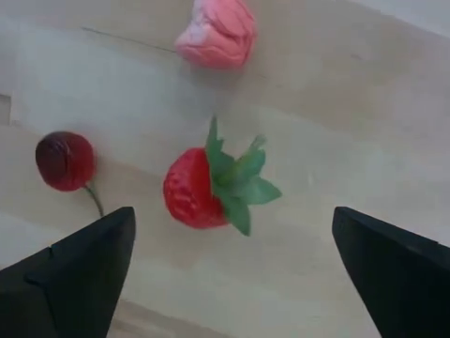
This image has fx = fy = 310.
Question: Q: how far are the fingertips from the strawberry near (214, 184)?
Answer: About 1.7 cm

